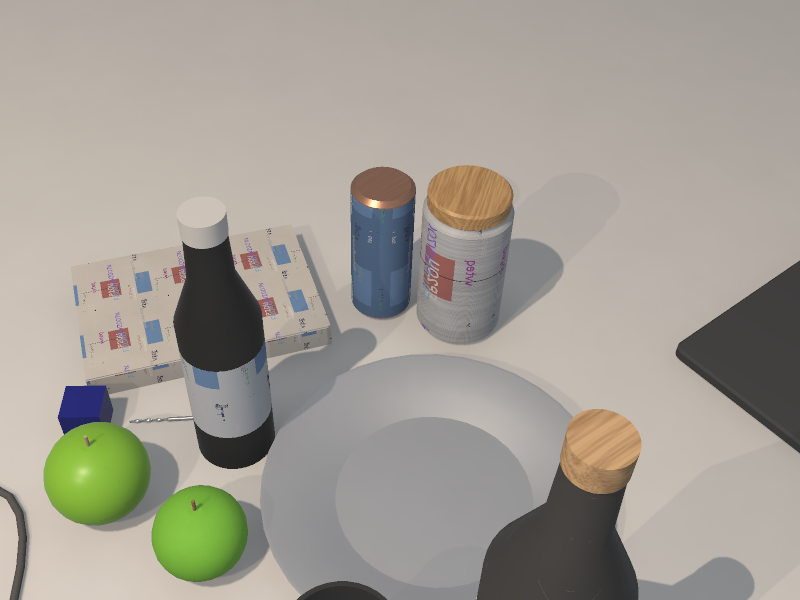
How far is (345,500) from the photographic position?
69.3 cm

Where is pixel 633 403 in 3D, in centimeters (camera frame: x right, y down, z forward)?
(19.3, 8.6, 77.2)

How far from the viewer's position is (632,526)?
0.690m

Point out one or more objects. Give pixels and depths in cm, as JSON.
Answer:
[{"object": "block", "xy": [84, 406], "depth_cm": 71.4}, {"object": "plate", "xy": [408, 474], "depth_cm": 71.1}]

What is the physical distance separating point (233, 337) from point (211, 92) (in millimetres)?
540

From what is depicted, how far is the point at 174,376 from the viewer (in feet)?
2.534

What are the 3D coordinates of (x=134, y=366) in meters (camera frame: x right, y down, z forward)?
(-0.215, 0.054, 0.755)

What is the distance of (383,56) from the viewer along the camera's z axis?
1143mm

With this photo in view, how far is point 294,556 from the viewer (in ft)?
2.122

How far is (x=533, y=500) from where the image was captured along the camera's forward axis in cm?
69.8

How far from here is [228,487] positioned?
0.703 meters

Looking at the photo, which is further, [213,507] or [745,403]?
[745,403]

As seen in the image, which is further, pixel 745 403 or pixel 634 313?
pixel 634 313

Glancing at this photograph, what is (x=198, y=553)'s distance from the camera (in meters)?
0.610

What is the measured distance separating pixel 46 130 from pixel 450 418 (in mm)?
574

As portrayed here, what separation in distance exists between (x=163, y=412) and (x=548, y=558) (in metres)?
0.424

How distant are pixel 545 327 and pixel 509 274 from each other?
72 mm

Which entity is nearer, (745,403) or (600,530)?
(600,530)
